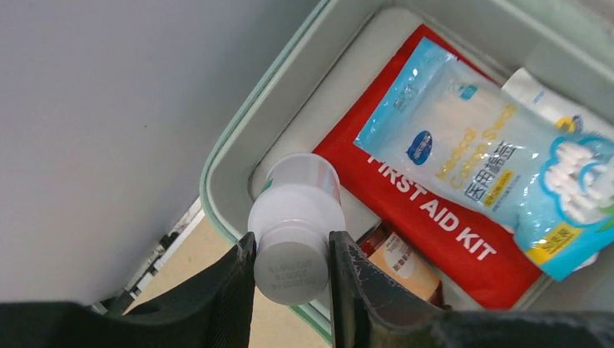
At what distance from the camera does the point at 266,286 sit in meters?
0.13

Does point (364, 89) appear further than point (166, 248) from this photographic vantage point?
No

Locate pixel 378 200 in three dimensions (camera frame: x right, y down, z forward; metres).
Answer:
(0.056, 0.020, 0.274)

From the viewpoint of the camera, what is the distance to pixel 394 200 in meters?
0.27

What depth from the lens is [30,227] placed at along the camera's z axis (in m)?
0.23

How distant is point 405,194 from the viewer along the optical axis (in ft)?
0.88

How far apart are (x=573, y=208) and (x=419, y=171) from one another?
0.10 metres

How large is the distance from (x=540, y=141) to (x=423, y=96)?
0.269ft

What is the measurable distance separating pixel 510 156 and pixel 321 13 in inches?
5.93

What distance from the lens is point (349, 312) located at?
100 millimetres

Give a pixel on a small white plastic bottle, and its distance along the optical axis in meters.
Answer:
[294, 218], 0.143 meters

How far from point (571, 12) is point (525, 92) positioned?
0.191ft

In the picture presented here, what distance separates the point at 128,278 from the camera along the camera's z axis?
14.75 inches

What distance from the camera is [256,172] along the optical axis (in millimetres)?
310

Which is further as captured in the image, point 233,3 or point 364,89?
point 364,89

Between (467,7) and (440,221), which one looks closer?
(467,7)

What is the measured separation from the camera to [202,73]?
25.2cm

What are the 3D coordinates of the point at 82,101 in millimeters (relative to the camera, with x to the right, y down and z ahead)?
(-119, -38, 192)
